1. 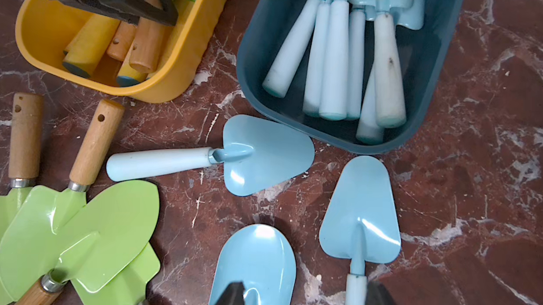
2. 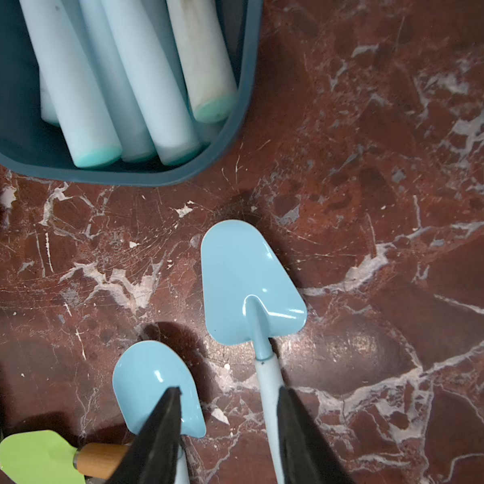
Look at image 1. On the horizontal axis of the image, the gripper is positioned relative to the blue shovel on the left.
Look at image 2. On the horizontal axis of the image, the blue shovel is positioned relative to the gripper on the left.
